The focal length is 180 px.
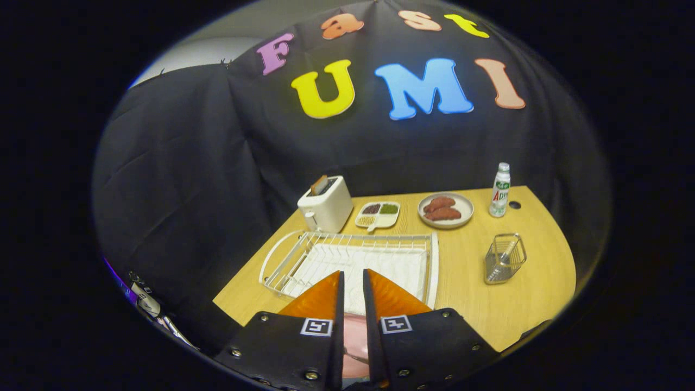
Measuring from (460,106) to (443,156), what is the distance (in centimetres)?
25.5

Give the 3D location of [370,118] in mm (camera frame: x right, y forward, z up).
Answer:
(68, 637, 384)

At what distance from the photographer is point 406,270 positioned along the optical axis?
0.393 meters

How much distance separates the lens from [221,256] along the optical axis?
69.0 cm

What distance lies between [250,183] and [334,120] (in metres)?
0.622

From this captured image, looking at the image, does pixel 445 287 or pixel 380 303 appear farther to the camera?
pixel 445 287

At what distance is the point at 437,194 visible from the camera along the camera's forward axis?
2.125 ft

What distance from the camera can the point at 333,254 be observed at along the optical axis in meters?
0.515

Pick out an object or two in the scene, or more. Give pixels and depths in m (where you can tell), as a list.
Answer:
- white toaster (326, 206): 0.571 m
- small wire basket (518, 253)
- small bottle (500, 189): 0.401 m
- divided dish (378, 214): 0.660 m
- white wire dish rack (282, 260)
- pink plate (354, 336)

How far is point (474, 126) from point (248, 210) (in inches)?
46.89

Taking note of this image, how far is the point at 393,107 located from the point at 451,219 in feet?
1.690

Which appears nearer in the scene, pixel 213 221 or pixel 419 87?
pixel 419 87

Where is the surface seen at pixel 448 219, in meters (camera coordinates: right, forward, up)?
(0.311, 0.522, -0.064)

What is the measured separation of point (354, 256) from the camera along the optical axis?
19.19 inches

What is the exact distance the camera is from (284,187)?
0.968m

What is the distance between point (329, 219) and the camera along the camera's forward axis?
0.590m

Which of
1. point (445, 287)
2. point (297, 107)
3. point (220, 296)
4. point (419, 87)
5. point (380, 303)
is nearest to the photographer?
point (380, 303)

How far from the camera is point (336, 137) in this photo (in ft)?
2.370
